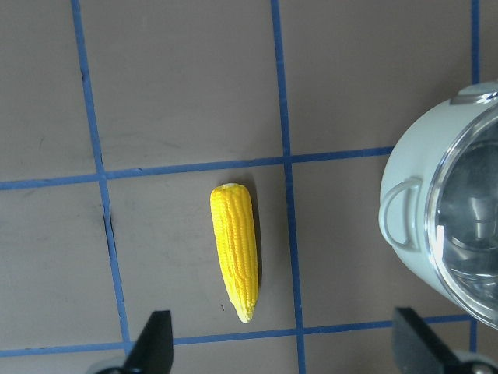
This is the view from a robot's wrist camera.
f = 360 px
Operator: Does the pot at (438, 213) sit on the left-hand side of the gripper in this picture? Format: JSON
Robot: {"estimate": false}
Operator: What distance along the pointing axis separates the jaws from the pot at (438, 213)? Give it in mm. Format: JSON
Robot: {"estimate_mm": 175}
